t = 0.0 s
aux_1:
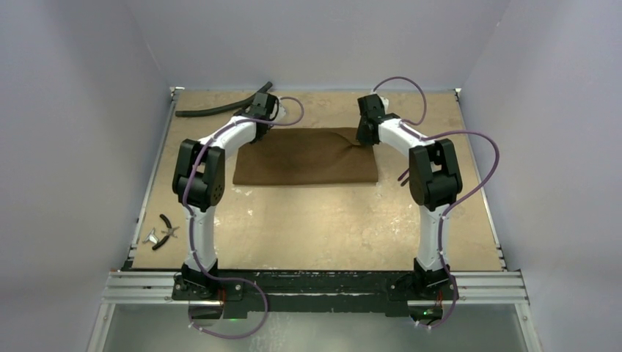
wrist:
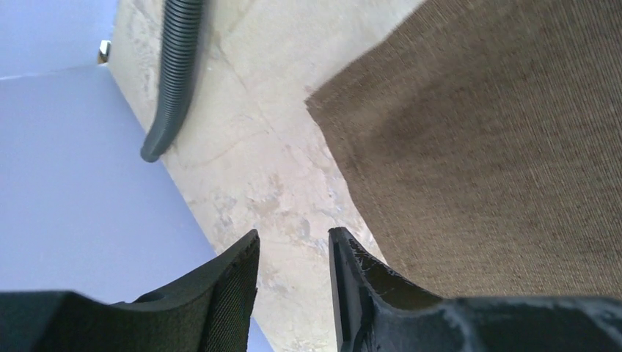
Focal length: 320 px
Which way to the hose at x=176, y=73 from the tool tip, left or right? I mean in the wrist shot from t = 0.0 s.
Left.
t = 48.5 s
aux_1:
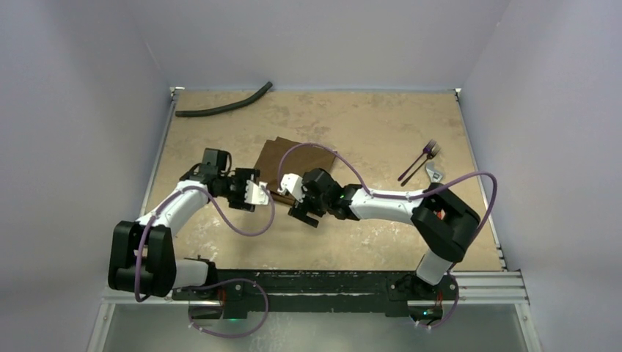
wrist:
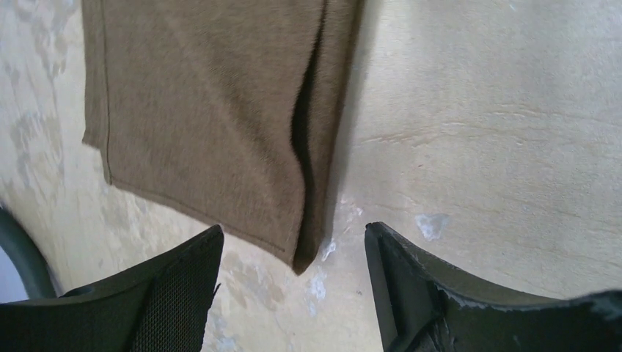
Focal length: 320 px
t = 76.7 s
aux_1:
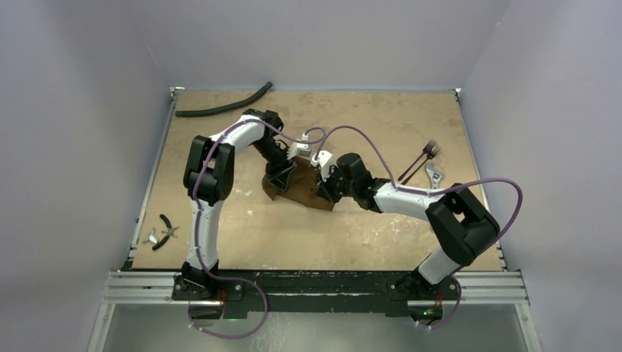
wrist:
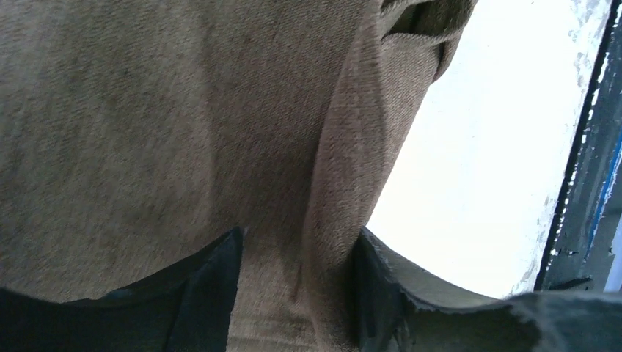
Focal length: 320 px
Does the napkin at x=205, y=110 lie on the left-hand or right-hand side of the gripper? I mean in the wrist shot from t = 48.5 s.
Left.
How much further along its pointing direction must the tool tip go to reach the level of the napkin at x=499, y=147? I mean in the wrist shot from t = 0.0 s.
About 20 mm.
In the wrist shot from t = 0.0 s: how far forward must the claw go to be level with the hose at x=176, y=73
About 141 mm.
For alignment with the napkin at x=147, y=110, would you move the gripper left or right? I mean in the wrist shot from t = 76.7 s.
Left.
